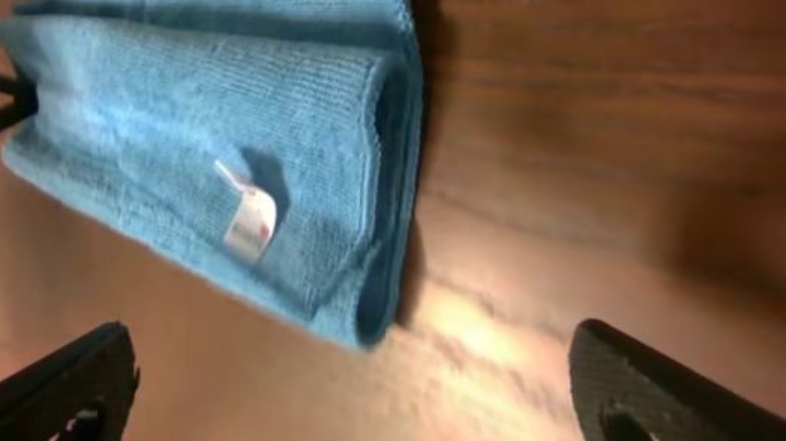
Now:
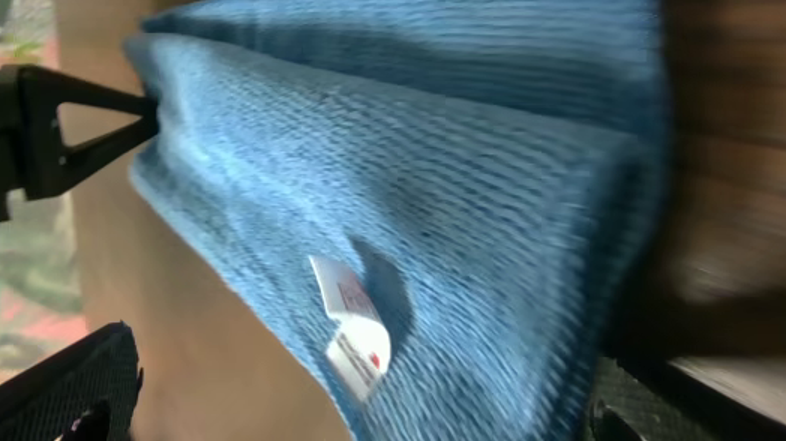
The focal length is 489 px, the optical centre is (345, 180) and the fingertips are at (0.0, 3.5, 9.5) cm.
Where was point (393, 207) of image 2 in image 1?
[271, 113]
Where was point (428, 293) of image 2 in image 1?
[298, 169]
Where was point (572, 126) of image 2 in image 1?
[369, 49]
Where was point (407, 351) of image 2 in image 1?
[288, 217]
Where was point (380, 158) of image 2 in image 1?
[260, 81]
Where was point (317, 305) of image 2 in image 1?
[214, 208]
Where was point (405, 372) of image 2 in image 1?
[288, 230]
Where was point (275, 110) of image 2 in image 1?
[176, 60]
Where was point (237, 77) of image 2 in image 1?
[138, 40]
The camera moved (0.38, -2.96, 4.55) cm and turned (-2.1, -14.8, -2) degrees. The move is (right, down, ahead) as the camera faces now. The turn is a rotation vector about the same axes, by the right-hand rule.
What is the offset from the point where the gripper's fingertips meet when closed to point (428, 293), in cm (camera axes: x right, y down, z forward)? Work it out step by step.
Match in image 1: (298, 169)
Lens distortion: small
Corrected for the turn = (298, 169) rotated by (2.1, 14.8, 2) degrees = (426, 151)
Disparity in y = 151 - 293 = -142 px
Pixels from centre = 151 - 180 = -29 px
Depth = (focal length * move down - pixels from centre * move ahead) / disparity = (489 * (-2.96) - (-29) * 4.55) / (-142) = (-1447.44 - (-131.95)) / (-142) = -1315.49 / (-142) = 9.3 cm
Right of the camera = (x - centre x) * depth / focal length = (428 - 345) * 9.3 / 489 = 1.6 cm
Down from the camera = (y - centre y) * depth / focal length = (293 - 180) * 9.3 / 489 = 2.1 cm
From the fingertips = (right, down, depth) - fingertips = (1.6, 2.1, 9.3) - (0.0, 3.5, 9.5) = (1.6, -1.4, -0.2) cm
Between the fingers? maybe
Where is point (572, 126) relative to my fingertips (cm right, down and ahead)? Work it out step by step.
Match in image 1: (369, 49)
Lens distortion: small
Corrected for the turn = (369, 49) rotated by (2.1, 14.8, 2) degrees = (507, 26)
Disparity in y = 26 - 126 = -100 px
Pixels from centre = 26 - 180 = -154 px
Depth = (focal length * move down - pixels from centre * move ahead) / disparity = (489 * (-2.96) - (-154) * 4.55) / (-100) = (-1447.44 - (-700.7)) / (-100) = -746.74 / (-100) = 7.5 cm
Right of the camera = (x - centre x) * depth / focal length = (572 - 345) * 7.5 / 489 = 3.5 cm
Down from the camera = (y - centre y) * depth / focal length = (126 - 180) * 7.5 / 489 = -0.8 cm
From the fingertips = (right, down, depth) - fingertips = (3.5, -0.8, 7.5) - (0.0, 3.5, 9.5) = (3.5, -4.3, -2.0) cm
Between the fingers? no
